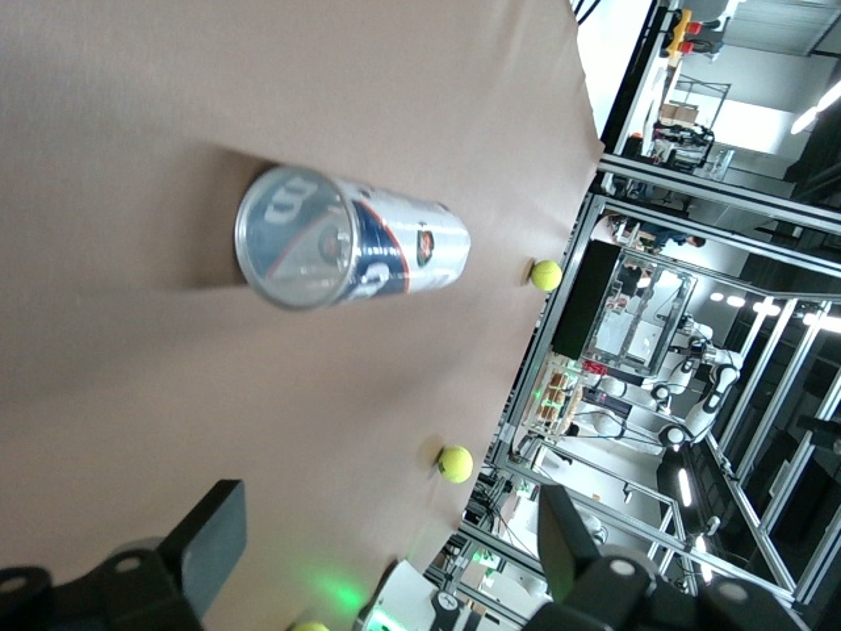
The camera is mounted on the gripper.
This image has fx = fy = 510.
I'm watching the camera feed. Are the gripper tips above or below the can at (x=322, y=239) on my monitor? Below
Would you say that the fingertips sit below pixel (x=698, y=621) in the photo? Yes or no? No
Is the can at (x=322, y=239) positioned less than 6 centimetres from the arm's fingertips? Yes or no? No
